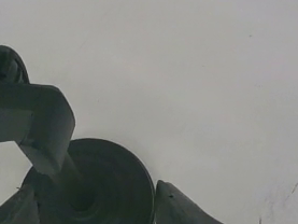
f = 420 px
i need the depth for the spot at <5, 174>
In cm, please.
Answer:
~34.8 cm
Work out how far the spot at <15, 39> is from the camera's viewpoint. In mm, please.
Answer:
~419 mm
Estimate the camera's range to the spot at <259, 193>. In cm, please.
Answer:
~32.8 cm
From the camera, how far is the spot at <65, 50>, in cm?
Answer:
~40.7 cm
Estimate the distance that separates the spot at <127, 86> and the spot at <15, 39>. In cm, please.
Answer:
~13.1 cm
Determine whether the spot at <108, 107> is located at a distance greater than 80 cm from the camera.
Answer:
nope
